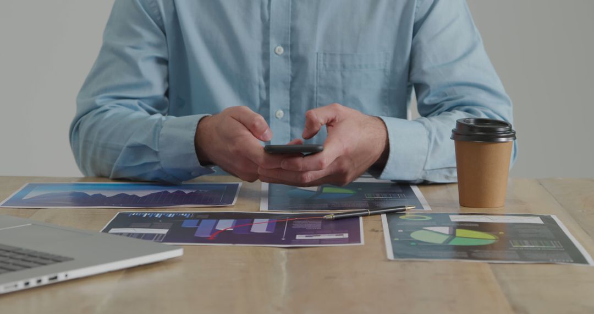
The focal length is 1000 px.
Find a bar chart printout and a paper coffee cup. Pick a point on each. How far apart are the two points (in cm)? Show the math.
Bar chart printout: at (237, 228), depth ≈ 117.1 cm
Paper coffee cup: at (482, 161), depth ≈ 126.4 cm
Offset across the image ≈ 31.6 cm
Depth offset = 126.4 - 117.1 = 9.3 cm
Straight-line distance = √(offset across the image² + depth offset²) = √(31.6² + 9.3²) = 32.9 cm
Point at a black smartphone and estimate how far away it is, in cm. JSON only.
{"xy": [293, 149], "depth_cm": 125.7}
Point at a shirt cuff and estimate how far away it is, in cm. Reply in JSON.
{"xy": [180, 148], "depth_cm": 141.2}
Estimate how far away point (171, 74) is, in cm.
167.3
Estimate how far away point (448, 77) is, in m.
1.581
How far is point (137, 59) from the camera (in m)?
1.595
